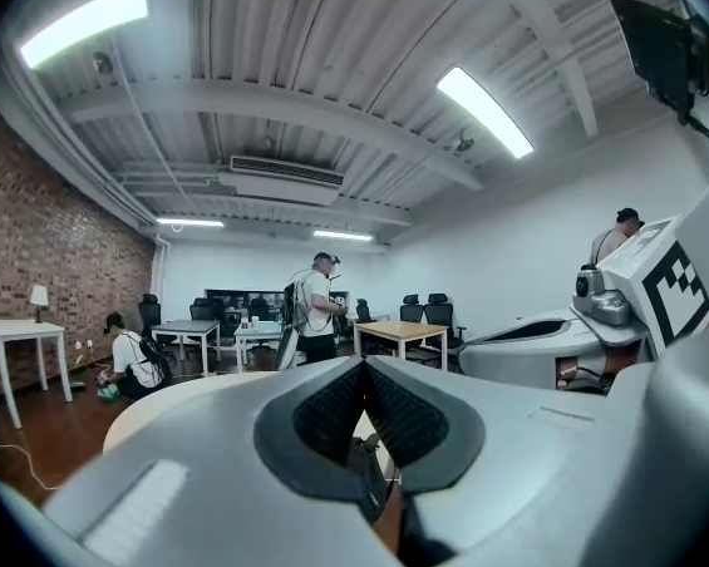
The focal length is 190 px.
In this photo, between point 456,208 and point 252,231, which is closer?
point 456,208

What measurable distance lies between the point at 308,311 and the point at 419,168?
249.2cm

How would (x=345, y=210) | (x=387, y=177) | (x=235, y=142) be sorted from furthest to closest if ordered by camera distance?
(x=345, y=210)
(x=387, y=177)
(x=235, y=142)

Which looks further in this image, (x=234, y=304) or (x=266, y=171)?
(x=234, y=304)

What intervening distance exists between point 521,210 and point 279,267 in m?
4.856

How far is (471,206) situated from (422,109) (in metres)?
1.803

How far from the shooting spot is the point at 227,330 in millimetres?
4016

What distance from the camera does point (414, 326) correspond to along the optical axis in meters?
2.583

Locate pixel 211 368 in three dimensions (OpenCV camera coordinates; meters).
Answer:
(-2.369, 1.457, 2.651)

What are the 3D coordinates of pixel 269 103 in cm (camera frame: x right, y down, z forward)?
(-74.1, -147.6, 109.4)

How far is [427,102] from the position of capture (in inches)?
50.13

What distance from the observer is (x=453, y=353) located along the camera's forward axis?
3.021 m

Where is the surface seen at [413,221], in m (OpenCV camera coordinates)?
(1.262, -1.320, 3.776)

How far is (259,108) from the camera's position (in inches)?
42.68

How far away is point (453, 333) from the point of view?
299.5cm

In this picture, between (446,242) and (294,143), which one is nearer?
(294,143)

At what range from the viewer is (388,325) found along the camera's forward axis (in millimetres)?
2823

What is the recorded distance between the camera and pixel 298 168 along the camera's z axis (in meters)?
2.005

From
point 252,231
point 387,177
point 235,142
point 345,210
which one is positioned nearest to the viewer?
point 235,142

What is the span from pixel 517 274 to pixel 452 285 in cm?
114.7

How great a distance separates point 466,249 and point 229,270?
4.902m

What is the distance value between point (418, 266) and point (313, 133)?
3.092 metres

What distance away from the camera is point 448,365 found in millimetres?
2786
